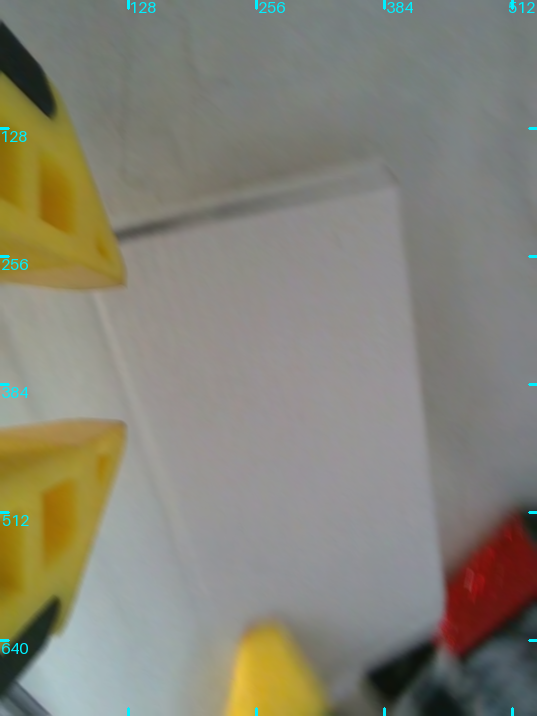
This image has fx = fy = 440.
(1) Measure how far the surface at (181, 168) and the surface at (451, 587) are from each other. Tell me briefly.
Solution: Roughly 35.6 cm in a straight line.
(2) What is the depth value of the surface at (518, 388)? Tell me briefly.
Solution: Its depth is about 23.7 cm.
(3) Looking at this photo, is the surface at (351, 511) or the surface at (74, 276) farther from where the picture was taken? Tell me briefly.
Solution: That would be the surface at (351, 511).
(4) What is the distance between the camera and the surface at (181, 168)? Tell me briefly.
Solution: Around 16.1 cm.
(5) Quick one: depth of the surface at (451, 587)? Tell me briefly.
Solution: About 34.0 cm from the camera.
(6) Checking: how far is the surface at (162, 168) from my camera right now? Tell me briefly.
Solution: I'd estimate 16.1 cm.
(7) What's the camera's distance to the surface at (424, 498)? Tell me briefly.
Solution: Maybe 17.3 cm.
